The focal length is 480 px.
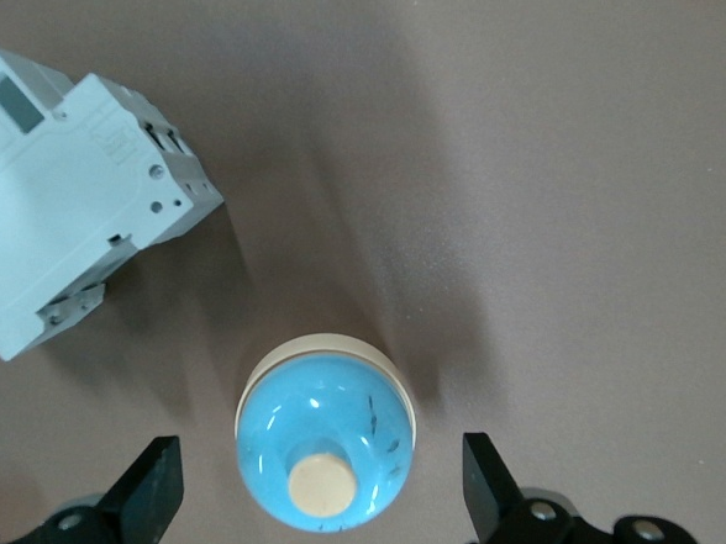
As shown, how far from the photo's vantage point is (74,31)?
0.149m

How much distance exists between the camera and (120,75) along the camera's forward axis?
0.153 m

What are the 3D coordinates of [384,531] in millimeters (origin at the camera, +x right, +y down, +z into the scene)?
(8, 102, 188)

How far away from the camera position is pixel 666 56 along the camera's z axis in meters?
0.159

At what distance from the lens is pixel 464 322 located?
0.173m

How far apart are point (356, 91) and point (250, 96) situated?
3.5cm

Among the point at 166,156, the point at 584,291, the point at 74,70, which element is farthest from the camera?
the point at 584,291

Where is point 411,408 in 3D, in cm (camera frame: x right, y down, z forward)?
(1.7, 4.8, 16.7)

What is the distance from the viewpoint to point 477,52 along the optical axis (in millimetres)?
156

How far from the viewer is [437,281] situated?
17.0cm

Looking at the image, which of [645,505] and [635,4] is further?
[645,505]

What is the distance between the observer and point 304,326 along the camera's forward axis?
17.1cm

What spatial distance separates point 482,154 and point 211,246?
9.8 centimetres

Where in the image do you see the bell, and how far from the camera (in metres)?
(327, 447), 0.140 metres

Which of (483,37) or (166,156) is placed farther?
(483,37)

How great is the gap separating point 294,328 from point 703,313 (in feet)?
0.491

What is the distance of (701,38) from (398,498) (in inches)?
7.66

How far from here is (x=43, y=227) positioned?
0.416 ft
